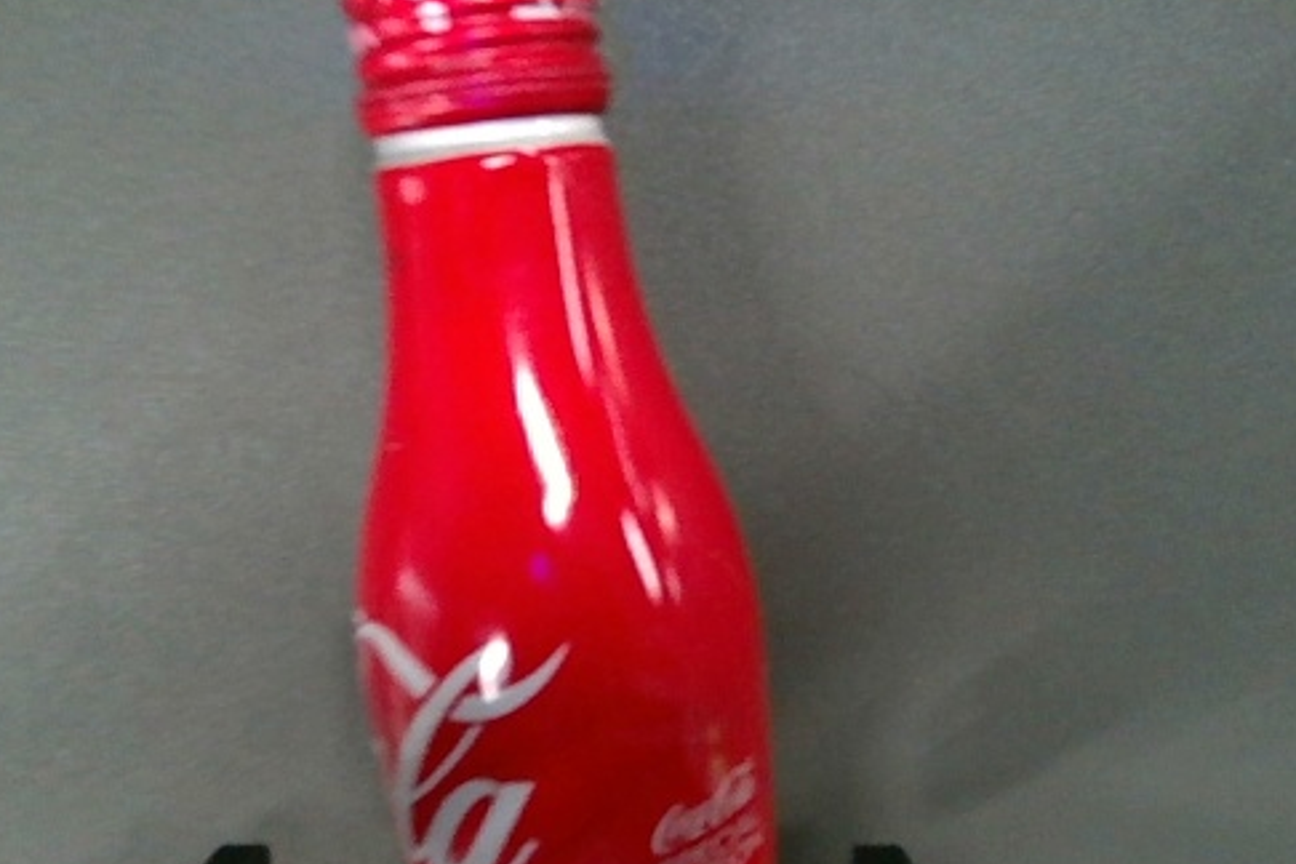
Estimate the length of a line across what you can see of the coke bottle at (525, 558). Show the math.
Real size ≈ 4.7 cm
Edge pixels: (358, 579), (739, 532)
Size in the image = √((739 − 358)² + (579 − 532)²) = 384 px
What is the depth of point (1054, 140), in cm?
14.4
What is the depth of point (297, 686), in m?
0.17
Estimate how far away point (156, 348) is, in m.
0.15
